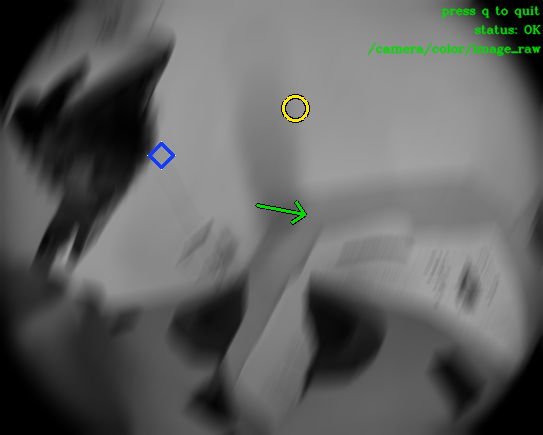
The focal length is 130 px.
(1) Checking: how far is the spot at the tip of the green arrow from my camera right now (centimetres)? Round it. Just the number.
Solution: 37
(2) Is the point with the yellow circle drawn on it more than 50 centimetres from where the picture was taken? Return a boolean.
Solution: False
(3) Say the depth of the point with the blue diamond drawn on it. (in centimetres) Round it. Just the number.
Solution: 69
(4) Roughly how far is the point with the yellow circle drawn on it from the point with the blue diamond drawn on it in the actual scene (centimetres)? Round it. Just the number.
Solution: 95
